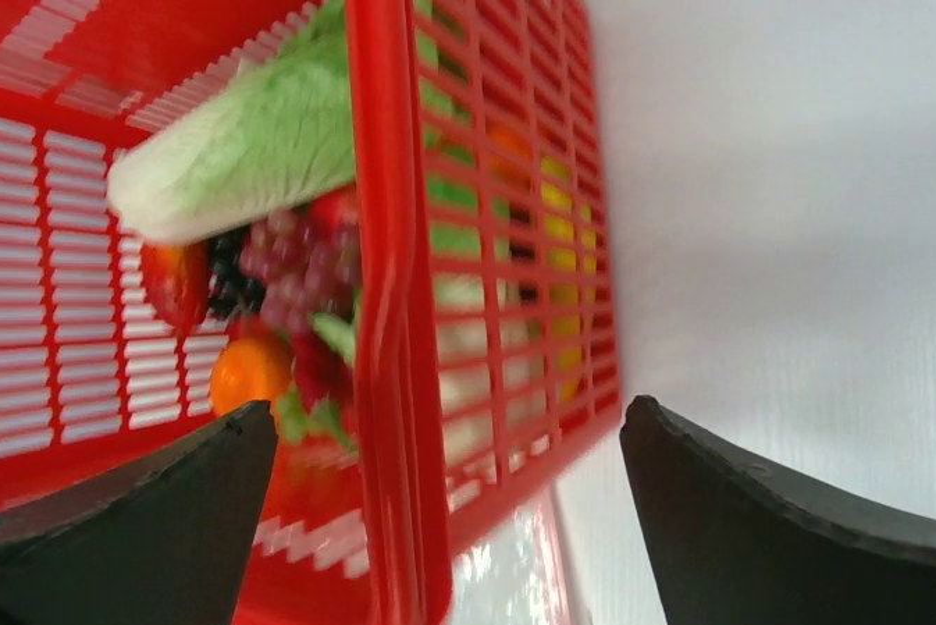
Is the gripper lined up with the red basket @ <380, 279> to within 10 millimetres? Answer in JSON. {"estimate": false}
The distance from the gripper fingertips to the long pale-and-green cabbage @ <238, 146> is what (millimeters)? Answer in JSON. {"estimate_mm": 231}
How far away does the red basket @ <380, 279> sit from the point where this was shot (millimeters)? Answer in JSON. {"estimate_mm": 156}
